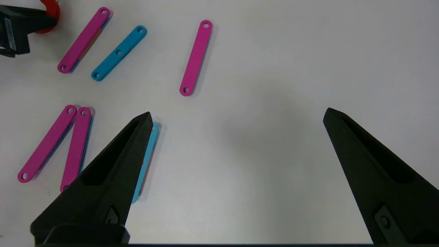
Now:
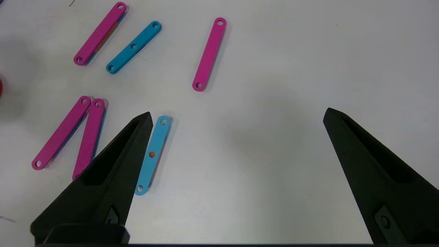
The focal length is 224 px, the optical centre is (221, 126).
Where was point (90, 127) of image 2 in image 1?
[76, 137]
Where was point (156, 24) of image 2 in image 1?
[141, 28]
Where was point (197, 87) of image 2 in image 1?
[184, 92]
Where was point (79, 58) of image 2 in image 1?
[63, 66]
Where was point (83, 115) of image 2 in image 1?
[69, 124]
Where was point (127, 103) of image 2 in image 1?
[114, 110]
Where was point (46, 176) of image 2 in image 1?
[33, 188]
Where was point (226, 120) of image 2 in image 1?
[215, 124]
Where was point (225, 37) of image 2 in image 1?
[212, 39]
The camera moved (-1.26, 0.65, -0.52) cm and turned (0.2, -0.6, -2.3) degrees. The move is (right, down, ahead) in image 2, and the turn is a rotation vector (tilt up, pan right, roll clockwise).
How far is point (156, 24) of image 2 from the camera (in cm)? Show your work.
Match in image 1: (141, 28)
Lens distortion: small
Without the rotation = (141, 28) rotated by (-0.2, 0.6, 2.3) degrees = (148, 26)
Disparity in x = 148 - 156 = -8 px, too small to triangulate
Depth by eye: about 37.3 cm
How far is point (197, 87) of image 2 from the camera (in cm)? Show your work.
Match in image 1: (184, 92)
Lens distortion: small
Without the rotation = (184, 92) rotated by (-0.2, 0.6, 2.3) degrees = (188, 91)
Disparity in x = 188 - 197 = -9 px, too small to triangulate
Depth by eye: about 34.3 cm
